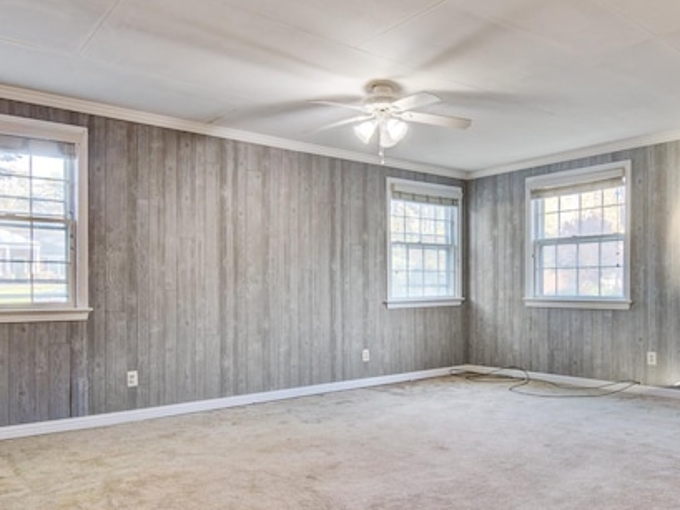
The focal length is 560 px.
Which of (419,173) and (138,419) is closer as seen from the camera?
(138,419)

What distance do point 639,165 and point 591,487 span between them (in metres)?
3.72

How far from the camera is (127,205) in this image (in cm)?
475

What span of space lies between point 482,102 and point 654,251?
7.84ft

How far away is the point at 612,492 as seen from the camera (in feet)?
8.69

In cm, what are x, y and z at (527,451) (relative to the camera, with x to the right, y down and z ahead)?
(121, 126, 340)

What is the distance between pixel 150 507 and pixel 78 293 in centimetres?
227

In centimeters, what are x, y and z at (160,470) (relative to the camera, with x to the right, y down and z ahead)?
(-104, 127, 326)

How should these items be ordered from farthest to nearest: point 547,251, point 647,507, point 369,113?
point 547,251 > point 369,113 > point 647,507

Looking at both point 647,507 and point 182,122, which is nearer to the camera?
point 647,507

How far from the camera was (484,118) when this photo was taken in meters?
4.78

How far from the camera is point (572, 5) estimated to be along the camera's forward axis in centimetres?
284

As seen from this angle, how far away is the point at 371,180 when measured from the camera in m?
6.26

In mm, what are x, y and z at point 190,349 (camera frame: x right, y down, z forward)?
(-1299, 841, 4956)

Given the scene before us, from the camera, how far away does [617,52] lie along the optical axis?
339cm

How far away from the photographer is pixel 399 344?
248 inches

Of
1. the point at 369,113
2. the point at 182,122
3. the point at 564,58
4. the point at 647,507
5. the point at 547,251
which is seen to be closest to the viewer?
the point at 647,507

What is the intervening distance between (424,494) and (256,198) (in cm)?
344

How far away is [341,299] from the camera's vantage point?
19.4 ft

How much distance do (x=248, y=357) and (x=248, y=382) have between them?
0.23m

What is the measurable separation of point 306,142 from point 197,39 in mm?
2331

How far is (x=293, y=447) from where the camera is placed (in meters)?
3.65

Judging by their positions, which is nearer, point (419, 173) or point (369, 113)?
point (369, 113)
